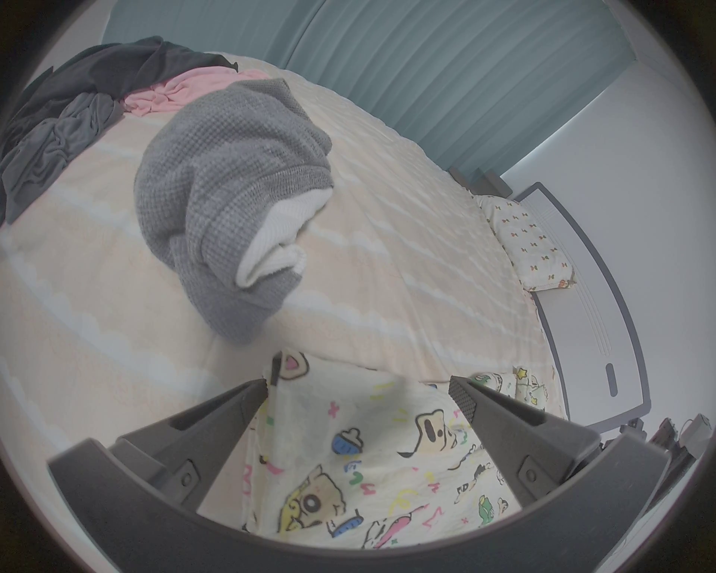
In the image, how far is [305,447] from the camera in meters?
0.078

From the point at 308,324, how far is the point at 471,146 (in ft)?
5.549

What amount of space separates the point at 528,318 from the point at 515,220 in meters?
0.655

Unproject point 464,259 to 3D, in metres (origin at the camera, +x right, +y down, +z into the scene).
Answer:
(0.224, -0.056, 0.370)

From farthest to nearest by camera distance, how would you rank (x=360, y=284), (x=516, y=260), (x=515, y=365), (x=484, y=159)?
1. (x=484, y=159)
2. (x=516, y=260)
3. (x=515, y=365)
4. (x=360, y=284)

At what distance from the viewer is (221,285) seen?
9.7cm

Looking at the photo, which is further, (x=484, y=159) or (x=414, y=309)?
(x=484, y=159)

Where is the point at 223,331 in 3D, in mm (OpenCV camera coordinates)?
(-79, 27, 100)

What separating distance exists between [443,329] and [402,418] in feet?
0.447

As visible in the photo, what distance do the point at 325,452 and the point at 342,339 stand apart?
78mm

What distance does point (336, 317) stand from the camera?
149 millimetres

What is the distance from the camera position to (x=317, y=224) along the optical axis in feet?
0.602

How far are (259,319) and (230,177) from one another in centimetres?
8.5

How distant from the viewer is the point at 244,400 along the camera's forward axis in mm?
67

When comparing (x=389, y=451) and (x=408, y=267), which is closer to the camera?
(x=389, y=451)

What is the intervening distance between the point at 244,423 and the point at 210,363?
4.8cm

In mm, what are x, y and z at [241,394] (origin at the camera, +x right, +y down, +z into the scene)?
(-48, 45, 67)

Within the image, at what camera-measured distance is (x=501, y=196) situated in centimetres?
106.7

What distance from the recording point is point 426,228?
0.331m

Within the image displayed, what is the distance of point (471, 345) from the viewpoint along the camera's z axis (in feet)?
0.773

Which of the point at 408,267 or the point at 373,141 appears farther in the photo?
the point at 373,141

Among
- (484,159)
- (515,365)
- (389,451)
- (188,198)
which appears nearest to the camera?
(188,198)

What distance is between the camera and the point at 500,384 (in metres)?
0.217
